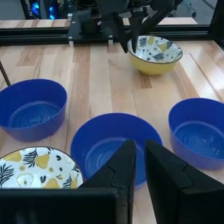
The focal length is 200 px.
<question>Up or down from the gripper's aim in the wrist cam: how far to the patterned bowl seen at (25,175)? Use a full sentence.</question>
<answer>In the tool frame, the up-or-down offset from the tool line to the patterned bowl seen at (25,175) is 108 millimeters down.</answer>
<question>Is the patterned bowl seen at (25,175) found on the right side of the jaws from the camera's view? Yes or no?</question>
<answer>no</answer>
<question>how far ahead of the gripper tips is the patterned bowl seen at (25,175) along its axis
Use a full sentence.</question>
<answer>In the pointing direction, the distance still to close between the jaws and the patterned bowl seen at (25,175) is 120 millimeters.</answer>
